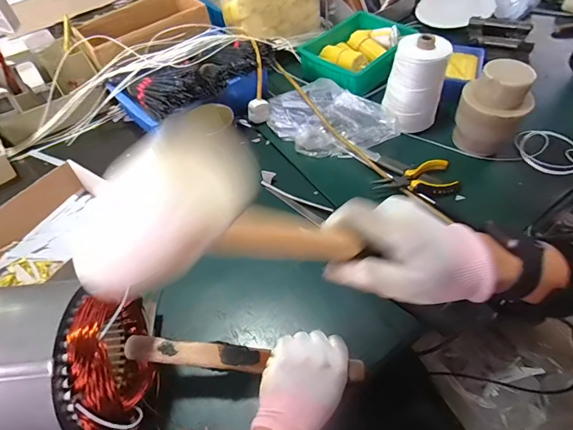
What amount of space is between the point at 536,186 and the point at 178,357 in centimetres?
71.3

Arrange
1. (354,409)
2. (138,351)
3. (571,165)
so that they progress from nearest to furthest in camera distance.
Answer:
(138,351), (354,409), (571,165)

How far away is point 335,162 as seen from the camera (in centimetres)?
70.9

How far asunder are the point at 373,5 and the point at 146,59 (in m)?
0.665

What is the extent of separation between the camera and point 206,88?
680mm

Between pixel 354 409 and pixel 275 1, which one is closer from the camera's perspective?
pixel 354 409

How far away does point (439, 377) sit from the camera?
2.479 feet

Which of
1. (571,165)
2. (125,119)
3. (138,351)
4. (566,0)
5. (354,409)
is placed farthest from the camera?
(566,0)

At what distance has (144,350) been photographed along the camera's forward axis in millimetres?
413

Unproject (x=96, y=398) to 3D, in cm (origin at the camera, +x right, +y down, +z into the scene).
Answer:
(-16.5, 15.9, 31.3)

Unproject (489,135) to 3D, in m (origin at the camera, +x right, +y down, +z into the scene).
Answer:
(0.368, -0.144, 0.663)

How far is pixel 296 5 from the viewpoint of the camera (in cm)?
91.3

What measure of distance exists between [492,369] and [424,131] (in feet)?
2.048

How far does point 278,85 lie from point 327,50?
14.1 cm

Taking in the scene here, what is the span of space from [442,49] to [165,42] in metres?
0.559

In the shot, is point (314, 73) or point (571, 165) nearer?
point (571, 165)

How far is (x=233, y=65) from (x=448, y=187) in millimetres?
486

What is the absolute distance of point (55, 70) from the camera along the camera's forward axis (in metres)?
0.789

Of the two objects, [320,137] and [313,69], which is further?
[313,69]

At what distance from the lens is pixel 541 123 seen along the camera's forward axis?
1088 mm

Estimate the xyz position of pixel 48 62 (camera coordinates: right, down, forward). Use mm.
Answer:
(-519, -332, 782)

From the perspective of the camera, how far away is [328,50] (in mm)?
869

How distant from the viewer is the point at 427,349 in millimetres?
808
